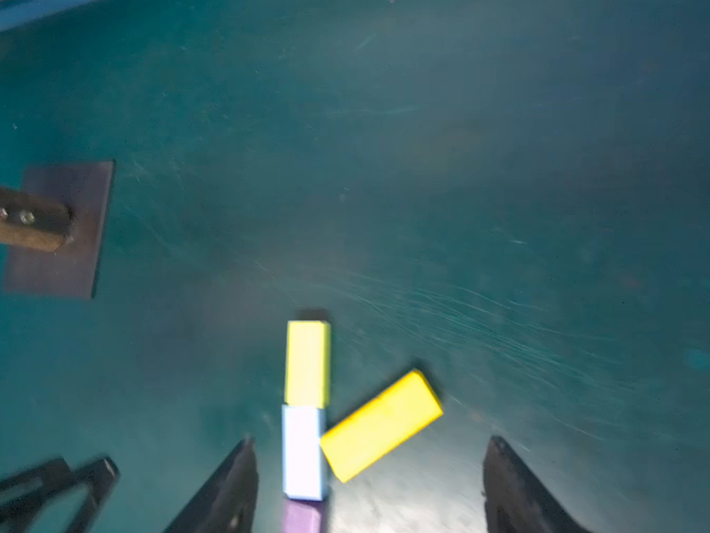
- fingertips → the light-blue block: 20.1 cm
